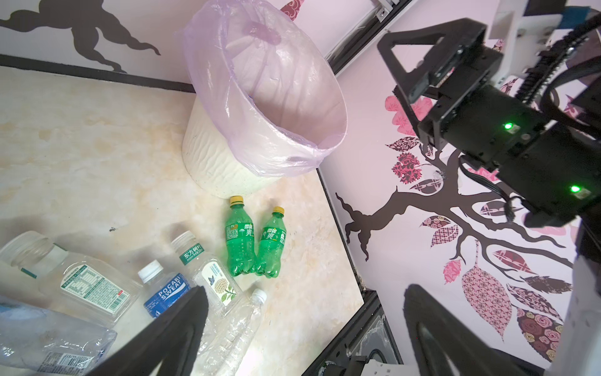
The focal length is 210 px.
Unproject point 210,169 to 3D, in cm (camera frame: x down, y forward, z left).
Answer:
(-1.8, 40.8, 18.2)

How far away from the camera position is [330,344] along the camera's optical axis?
0.560 metres

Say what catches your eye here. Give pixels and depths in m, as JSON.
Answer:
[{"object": "blue-labelled bottle", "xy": [166, 291], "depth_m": 0.334}, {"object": "bin", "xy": [211, 156], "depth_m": 0.380}]

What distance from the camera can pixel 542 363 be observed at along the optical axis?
47.3cm

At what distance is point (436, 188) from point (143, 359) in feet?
2.156

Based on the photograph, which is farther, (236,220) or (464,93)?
(236,220)

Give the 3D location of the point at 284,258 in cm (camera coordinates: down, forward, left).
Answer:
(19.9, 56.2, 5.2)

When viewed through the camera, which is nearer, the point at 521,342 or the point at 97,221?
the point at 97,221

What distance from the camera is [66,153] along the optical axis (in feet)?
1.178

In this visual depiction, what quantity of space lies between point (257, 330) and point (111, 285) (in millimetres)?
288

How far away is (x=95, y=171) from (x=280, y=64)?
1.320 feet

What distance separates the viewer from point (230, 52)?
38.6 cm

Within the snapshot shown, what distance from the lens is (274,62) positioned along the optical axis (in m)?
0.458

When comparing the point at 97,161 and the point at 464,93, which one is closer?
the point at 464,93

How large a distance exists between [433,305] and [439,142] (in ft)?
0.649

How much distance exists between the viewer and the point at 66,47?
397 millimetres

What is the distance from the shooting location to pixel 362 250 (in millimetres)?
765

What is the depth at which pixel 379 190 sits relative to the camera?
0.689 m
